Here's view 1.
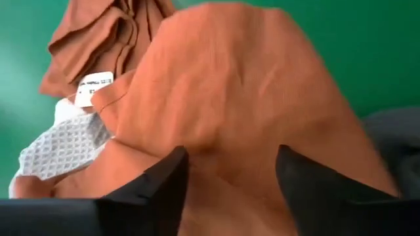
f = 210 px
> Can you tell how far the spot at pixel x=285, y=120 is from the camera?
It's roughly 0.109 m from the lens.
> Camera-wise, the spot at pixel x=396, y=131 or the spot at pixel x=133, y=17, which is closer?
The spot at pixel x=396, y=131, by the look of it.
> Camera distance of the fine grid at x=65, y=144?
It's about 0.221 m away.
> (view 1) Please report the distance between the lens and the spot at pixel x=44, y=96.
0.285 m or so.
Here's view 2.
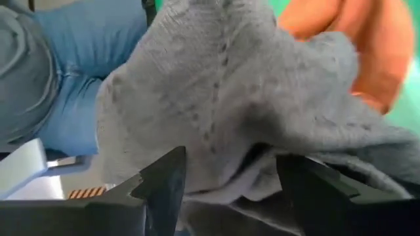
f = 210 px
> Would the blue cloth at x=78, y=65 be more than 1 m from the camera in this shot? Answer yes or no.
No.
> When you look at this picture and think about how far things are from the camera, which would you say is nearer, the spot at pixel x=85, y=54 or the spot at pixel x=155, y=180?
That would be the spot at pixel x=155, y=180.
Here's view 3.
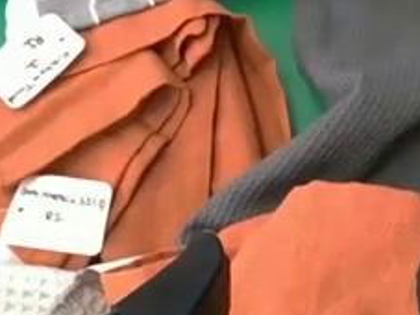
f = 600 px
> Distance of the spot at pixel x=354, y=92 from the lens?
Close to 0.257 m.
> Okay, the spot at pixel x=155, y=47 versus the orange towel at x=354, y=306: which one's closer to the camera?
Closer: the orange towel at x=354, y=306
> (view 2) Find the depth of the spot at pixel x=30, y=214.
Looks like 0.035 m.
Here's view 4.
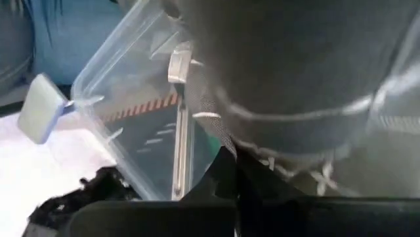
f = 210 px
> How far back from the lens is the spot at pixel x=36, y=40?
It's about 0.615 m away.
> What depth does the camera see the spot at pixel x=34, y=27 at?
About 0.599 m.
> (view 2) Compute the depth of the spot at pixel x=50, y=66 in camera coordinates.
Roughly 0.705 m.
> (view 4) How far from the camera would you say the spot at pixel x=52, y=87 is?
Roughly 0.571 m from the viewpoint.
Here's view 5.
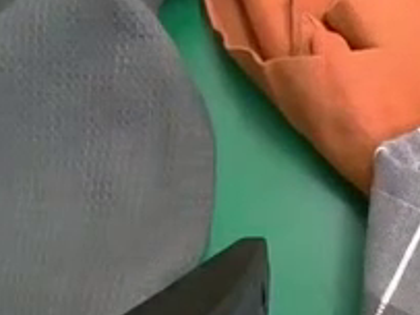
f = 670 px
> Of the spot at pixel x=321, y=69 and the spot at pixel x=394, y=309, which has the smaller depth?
That's the spot at pixel x=394, y=309.
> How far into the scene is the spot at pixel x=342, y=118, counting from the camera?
The camera is 0.245 m from the spot at pixel x=342, y=118.
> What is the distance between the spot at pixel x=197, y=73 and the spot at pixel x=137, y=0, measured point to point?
Roughly 0.040 m in a straight line.
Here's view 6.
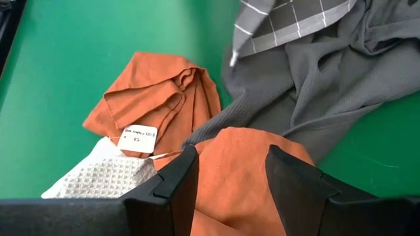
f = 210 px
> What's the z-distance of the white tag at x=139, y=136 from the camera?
Roughly 0.285 m from the viewpoint.
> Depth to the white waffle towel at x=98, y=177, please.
Roughly 0.262 m.
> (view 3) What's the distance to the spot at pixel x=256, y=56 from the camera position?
Around 0.305 m.
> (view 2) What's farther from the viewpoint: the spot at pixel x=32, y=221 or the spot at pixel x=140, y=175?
I'd go with the spot at pixel x=140, y=175.
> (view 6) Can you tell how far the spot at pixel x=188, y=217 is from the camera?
It's about 0.079 m away.
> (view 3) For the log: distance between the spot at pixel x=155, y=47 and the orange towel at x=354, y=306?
About 0.175 m.
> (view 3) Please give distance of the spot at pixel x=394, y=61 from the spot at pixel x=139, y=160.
It comes to 0.131 m.
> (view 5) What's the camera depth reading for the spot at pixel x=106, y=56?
0.276 m, roughly.
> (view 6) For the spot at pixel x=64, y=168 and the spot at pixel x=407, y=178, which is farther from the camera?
The spot at pixel x=64, y=168 is further away.
